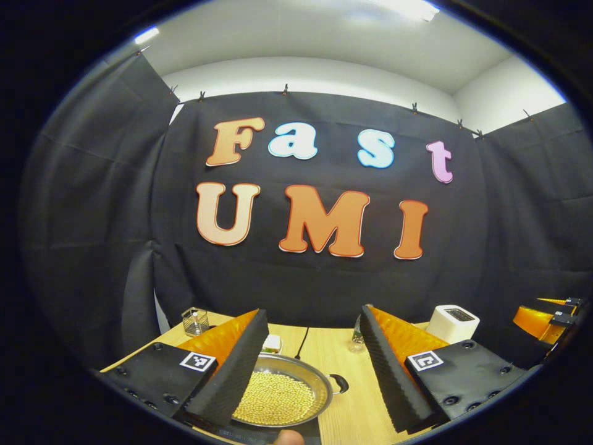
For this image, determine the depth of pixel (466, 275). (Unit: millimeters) 703 mm.
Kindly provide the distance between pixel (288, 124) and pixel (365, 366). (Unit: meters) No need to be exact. 1.14 m.
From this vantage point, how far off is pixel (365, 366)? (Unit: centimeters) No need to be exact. 44 cm.
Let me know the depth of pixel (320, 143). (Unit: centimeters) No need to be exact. 81 cm.
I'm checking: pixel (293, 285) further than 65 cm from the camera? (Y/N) Y.
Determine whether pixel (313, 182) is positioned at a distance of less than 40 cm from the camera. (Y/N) N.
